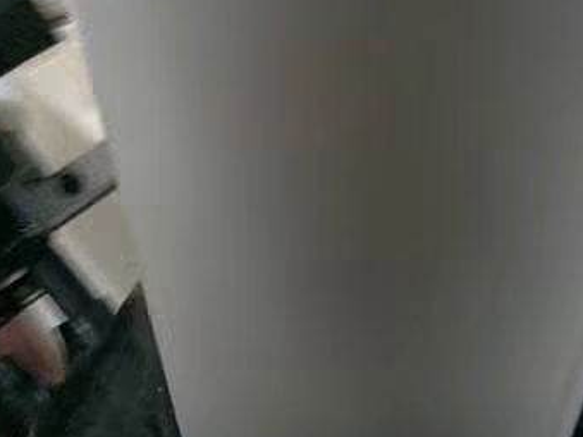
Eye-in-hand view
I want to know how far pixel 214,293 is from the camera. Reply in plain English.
It's about 5.9 cm away.
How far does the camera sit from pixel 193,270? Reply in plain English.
The camera is 5.9 cm from pixel 193,270.
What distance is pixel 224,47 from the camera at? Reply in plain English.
4.7 cm.
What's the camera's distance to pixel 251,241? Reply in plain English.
5.5 cm, roughly.
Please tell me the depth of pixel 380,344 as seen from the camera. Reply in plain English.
Around 5.8 cm.
